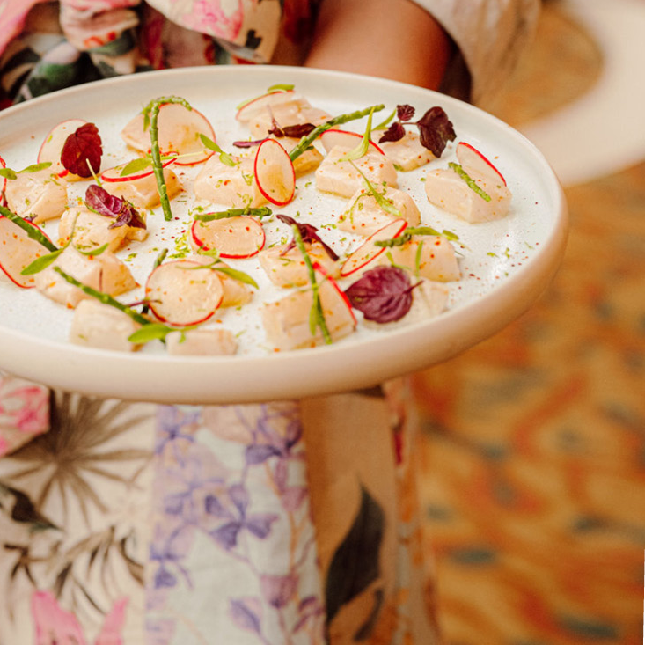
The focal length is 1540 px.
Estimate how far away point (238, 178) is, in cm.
68.7
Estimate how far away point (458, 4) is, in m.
0.882
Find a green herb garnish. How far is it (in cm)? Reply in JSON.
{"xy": [1, 211], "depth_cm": 64.4}
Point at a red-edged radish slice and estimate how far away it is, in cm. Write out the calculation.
Position in the image: (182, 292)
Opposite edges: (144, 289), (223, 296)
Span in pixels = √((223 − 144)² + (296 − 289)²) = 79 px
Actual span ≈ 3.1 cm
Depth = focal length × actual span / span in pixels = 1540 × 3.1 / 79 = 60.4 cm
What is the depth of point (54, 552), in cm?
88.0
